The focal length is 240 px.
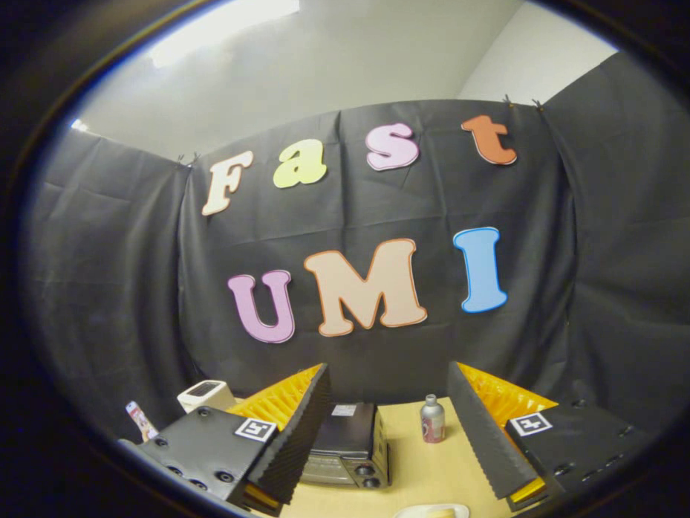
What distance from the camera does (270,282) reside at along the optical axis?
2.819 feet

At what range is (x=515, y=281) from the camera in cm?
65.8

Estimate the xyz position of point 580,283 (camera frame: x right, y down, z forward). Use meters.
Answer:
(0.858, 0.093, 0.579)

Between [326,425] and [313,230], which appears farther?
[313,230]

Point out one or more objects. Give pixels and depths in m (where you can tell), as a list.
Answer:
- small can (432, 419): 0.427 m
- closed toaster oven (349, 447): 0.311 m
- tan table (431, 469)

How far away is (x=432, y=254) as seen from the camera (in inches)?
28.79

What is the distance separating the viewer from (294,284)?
835mm

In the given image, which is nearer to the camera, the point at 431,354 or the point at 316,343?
the point at 431,354

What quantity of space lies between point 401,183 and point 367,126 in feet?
1.140

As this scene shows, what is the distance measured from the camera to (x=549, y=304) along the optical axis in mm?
624

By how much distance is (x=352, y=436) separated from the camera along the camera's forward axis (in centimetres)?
34.7

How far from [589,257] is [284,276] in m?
1.125

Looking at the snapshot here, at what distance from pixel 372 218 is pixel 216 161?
0.921 metres

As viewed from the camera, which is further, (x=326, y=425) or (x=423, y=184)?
(x=423, y=184)

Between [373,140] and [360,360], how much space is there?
92.7cm

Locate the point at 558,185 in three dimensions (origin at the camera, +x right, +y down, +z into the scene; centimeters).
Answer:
(79.2, -35.0, 62.5)

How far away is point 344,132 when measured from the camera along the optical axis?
0.871 m

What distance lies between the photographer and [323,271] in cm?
80.4
